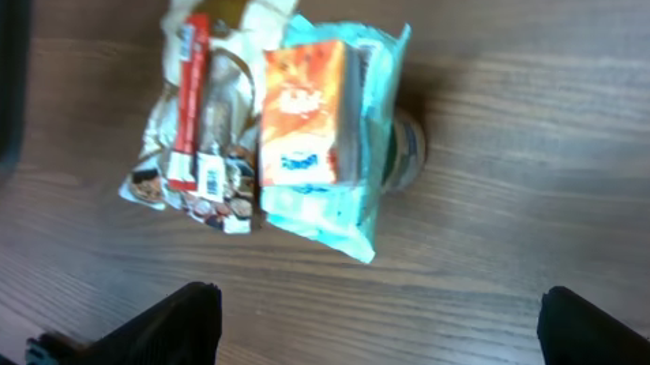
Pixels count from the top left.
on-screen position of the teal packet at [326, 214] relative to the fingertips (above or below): above
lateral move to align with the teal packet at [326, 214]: 31 millimetres to the left
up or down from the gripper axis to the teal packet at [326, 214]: down
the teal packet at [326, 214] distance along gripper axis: 130 millimetres
